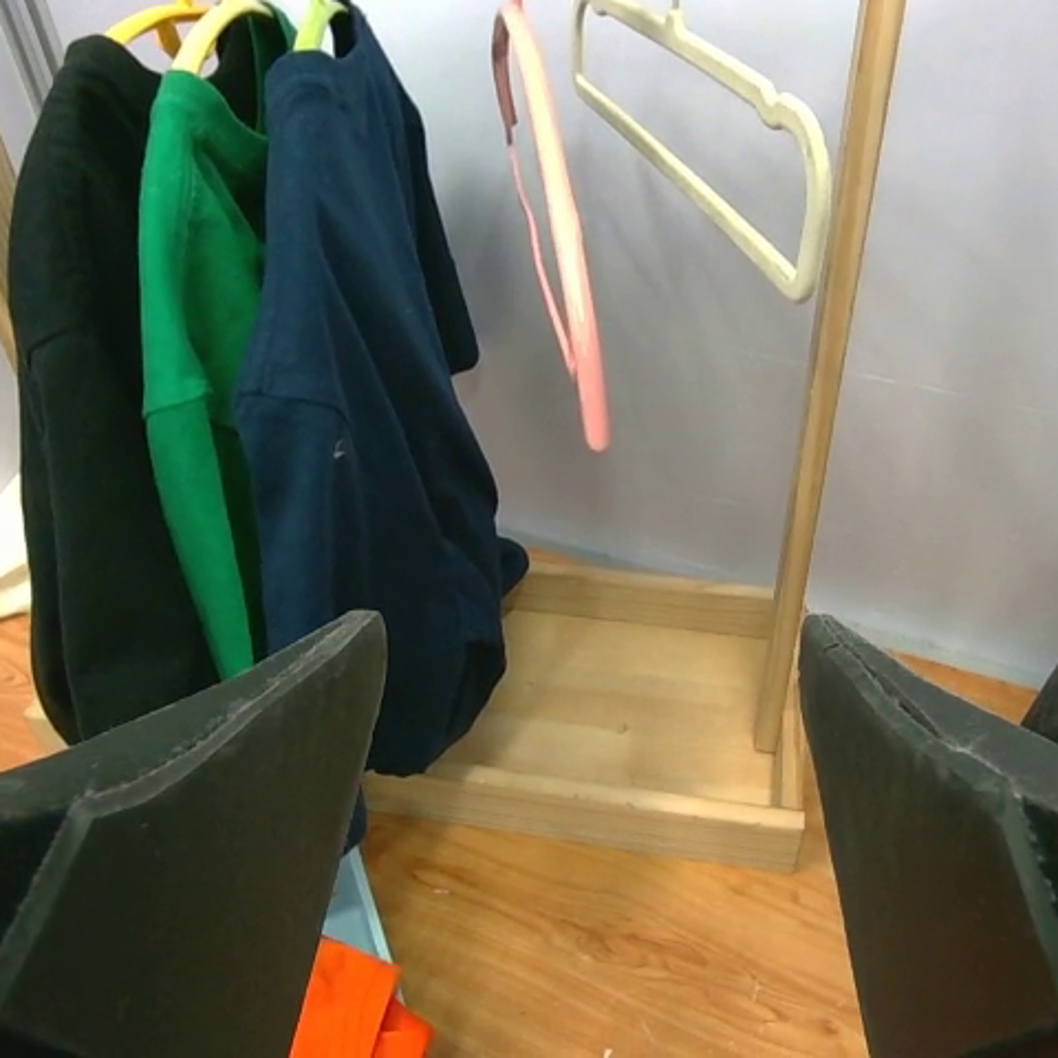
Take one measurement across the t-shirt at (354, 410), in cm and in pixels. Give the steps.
True size ≈ 33.6 cm
Edge pixels: (275, 65), (434, 757)
Size in the image = √((434 - 275)² + (757 - 65)²) = 710 px
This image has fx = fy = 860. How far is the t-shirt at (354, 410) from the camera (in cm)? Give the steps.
Depth = focal length × true size / size in the image = 860 × 33.6 / 710 = 40.7 cm
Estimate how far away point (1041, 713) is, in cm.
46.0
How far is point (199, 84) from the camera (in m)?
0.36
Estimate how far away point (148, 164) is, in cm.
34.0
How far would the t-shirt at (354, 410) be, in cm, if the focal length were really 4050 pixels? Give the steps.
Depth = focal length × true size / size in the image = 4050 × 33.6 / 710 = 191.7 cm
